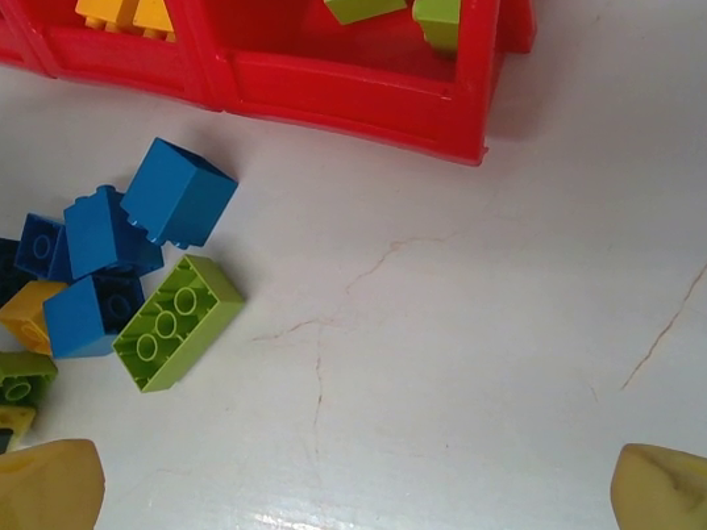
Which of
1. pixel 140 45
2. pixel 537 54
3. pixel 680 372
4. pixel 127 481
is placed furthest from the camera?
pixel 127 481

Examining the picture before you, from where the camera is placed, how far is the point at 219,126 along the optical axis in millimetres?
269

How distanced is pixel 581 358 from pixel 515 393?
0.028 meters

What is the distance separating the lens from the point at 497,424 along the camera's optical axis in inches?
7.83

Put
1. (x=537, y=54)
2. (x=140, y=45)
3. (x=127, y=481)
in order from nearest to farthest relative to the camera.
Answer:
1. (x=537, y=54)
2. (x=140, y=45)
3. (x=127, y=481)

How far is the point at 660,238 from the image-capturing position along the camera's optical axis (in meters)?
0.184

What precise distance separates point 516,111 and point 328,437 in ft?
0.521

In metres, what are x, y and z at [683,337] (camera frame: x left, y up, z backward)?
(-0.114, -0.025, -0.177)

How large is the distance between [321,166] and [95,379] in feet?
0.580

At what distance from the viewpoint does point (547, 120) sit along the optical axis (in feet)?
0.668

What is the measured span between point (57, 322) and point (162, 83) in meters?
0.130

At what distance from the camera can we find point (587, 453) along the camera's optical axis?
7.29 inches

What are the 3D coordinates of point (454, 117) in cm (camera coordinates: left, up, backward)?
(-3.4, 4.9, -17.5)

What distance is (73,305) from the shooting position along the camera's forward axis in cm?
25.5

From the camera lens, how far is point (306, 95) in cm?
20.3

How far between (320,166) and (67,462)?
18.0cm

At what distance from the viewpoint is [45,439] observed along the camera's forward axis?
0.299 metres

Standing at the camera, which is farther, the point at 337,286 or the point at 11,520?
the point at 337,286

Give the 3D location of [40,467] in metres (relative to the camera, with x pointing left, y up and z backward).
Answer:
(0.048, -0.031, -0.077)

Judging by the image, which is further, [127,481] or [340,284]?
[127,481]

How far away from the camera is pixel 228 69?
0.211 m

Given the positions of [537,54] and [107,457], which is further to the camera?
[107,457]

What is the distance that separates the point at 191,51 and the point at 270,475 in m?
0.188
